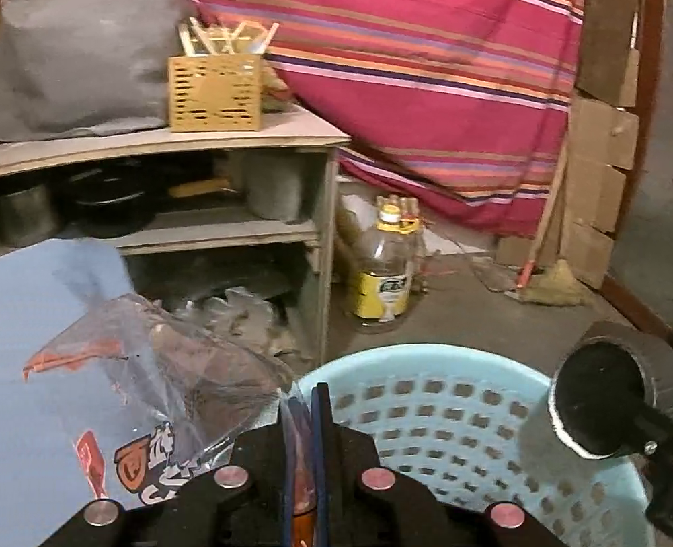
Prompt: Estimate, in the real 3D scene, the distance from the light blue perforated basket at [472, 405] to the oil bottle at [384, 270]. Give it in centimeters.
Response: 74.6

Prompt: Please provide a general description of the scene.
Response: The photo shows a cluttered indoor space with a low shelving unit on the left that holds pots and other household items. Colorful fabric hangs across the back, with cardboard stacked beside it and several items standing on the floor. In the foreground, black gripper jaws hold part of a clear plastic package near a perforated container.

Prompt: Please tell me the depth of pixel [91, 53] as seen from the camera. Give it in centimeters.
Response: 54.1

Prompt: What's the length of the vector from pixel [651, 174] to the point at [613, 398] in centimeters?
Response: 144.2

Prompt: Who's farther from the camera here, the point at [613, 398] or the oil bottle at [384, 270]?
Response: oil bottle

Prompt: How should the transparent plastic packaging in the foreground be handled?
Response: It should be gripped gently and lifted slowly so that the thin film does not tear.

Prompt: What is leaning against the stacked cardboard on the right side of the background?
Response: A broom.

